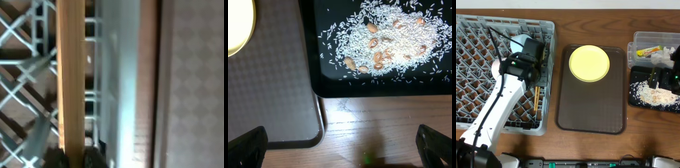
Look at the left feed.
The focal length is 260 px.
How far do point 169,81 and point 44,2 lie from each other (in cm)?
12.9

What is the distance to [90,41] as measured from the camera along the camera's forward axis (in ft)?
0.719

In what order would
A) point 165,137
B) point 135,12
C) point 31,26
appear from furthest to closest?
1. point 165,137
2. point 31,26
3. point 135,12

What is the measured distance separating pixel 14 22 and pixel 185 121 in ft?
0.572

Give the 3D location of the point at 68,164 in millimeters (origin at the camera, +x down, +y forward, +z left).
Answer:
(27, 87, 15)

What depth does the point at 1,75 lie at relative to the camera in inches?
8.33

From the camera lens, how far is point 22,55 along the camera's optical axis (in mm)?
216

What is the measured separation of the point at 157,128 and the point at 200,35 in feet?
0.295

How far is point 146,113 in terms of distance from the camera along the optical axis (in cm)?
24.6

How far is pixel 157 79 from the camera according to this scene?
9.50 inches

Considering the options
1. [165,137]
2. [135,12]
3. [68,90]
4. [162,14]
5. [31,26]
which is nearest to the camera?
[68,90]

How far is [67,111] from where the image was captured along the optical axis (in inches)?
3.37

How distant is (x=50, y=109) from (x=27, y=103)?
2.2cm

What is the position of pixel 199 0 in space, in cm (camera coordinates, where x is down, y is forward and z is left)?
(-7.2, 23.4, -7.4)

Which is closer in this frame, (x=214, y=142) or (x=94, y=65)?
(x=94, y=65)

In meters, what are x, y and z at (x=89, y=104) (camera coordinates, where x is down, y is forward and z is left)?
(0.017, 0.227, 0.020)

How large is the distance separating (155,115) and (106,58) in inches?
3.51

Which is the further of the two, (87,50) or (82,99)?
(87,50)

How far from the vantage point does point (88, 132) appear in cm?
23.9

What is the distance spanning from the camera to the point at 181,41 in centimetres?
23.8

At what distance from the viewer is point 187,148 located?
0.846ft

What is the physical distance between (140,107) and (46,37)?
10.4cm

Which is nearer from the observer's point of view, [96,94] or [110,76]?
[110,76]
